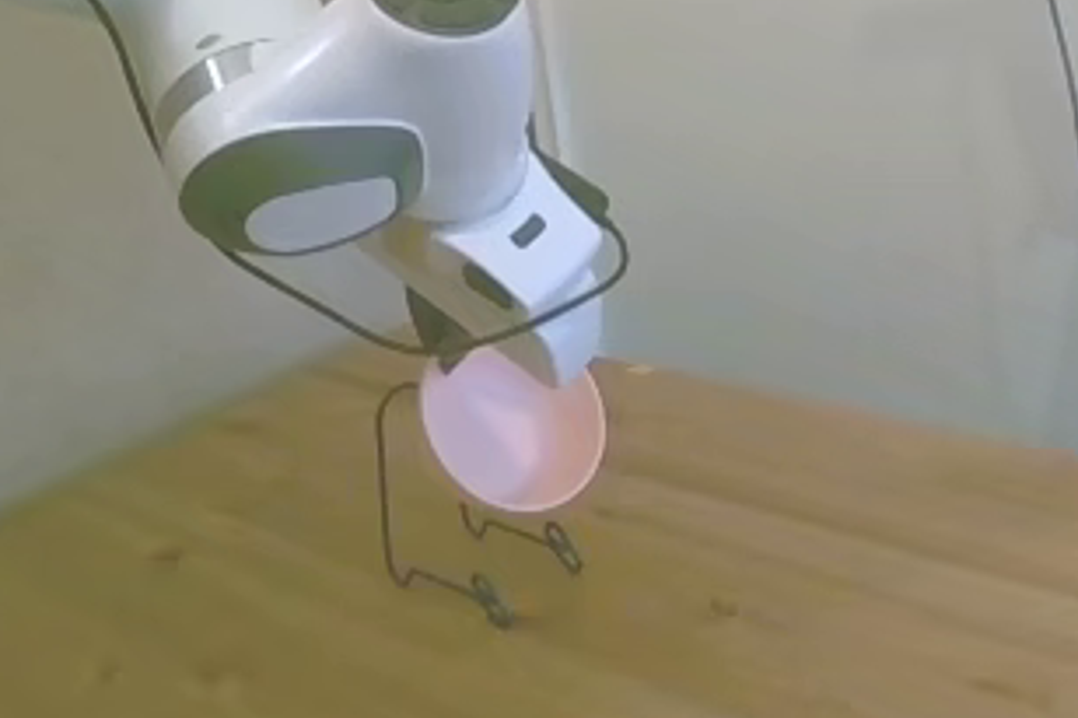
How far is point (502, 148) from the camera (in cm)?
66.4
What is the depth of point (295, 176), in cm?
59.9
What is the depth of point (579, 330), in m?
0.742
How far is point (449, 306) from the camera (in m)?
0.788
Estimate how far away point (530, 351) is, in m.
0.758
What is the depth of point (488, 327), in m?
0.773
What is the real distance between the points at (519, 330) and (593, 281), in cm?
5.0
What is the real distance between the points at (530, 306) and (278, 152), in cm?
16.4
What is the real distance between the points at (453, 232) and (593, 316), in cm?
9.9
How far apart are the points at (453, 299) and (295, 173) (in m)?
0.200
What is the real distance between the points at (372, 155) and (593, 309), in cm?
18.3
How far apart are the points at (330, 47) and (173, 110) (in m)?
0.080
